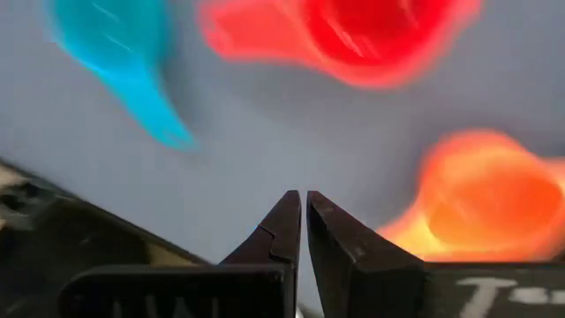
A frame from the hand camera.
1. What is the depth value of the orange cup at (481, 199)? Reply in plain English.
About 20 centimeters.
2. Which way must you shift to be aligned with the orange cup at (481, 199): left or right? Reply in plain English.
Right, as far as I can tell.
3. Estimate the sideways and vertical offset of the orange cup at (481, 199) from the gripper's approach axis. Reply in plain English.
Shift 13 centimeters right and 4 centimeters down.
